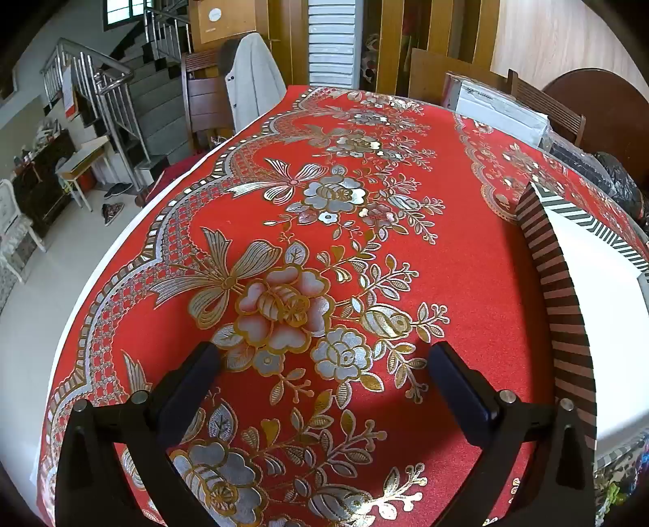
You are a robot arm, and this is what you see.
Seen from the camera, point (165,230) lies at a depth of 6.5 inches.
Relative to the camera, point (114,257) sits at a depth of 5.9 inches.
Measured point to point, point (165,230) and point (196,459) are 6.3 inches apart.
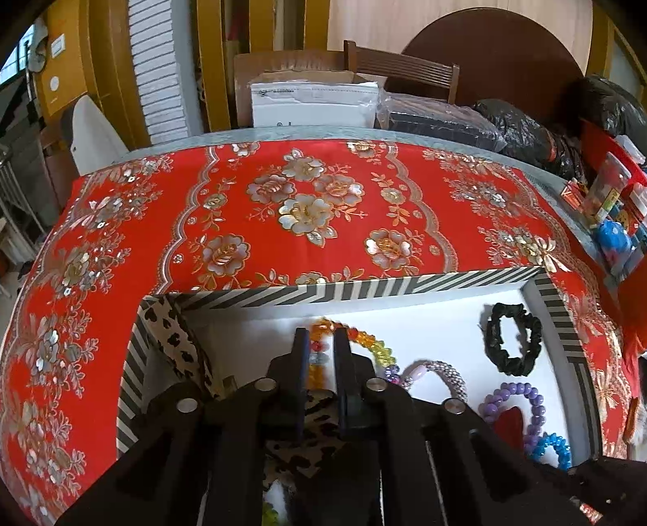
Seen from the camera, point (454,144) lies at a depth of 16.7 inches.
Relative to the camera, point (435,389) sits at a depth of 5.6 inches.
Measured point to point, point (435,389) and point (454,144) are 18.5 inches apart.
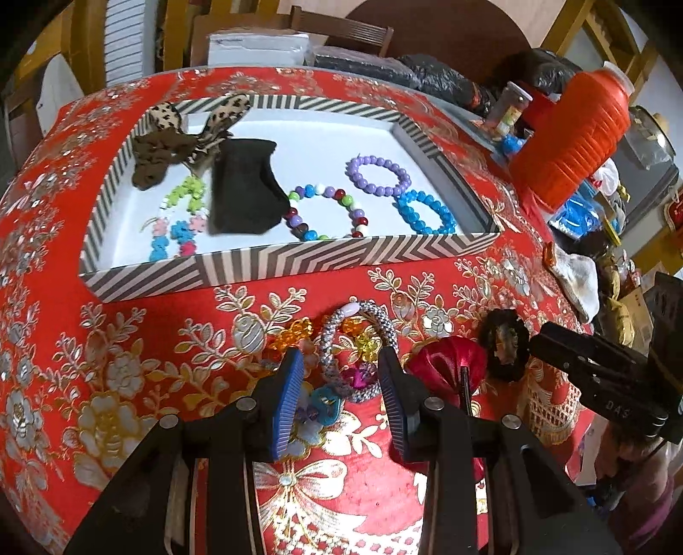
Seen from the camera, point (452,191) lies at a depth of 10.2 inches.
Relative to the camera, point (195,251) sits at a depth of 6.1 inches.
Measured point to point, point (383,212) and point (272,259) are 4.9 inches apart.
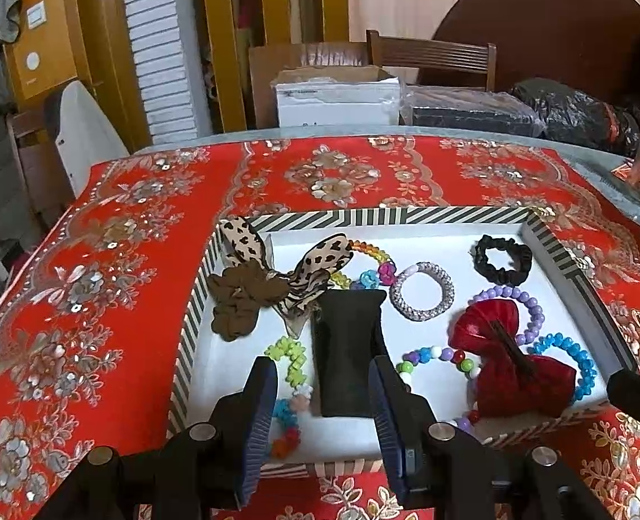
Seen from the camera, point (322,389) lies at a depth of 7.9 inches.
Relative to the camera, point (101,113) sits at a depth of 34.9 inches.
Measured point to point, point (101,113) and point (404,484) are 47.9 inches apart.
